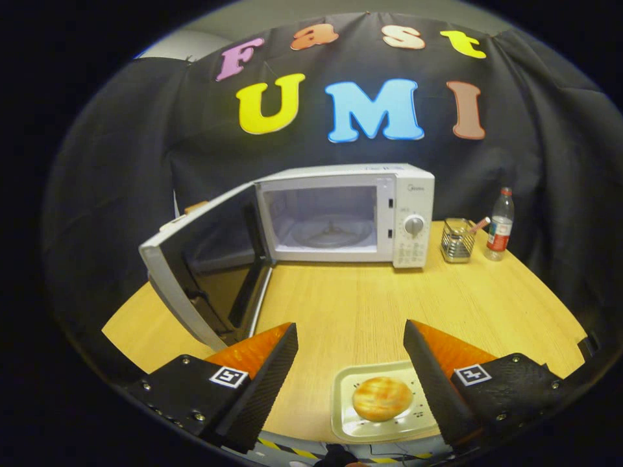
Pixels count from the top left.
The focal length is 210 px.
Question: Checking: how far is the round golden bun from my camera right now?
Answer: 15 cm

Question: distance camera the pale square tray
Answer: 19 cm

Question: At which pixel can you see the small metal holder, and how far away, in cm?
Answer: (457, 239), 41 cm

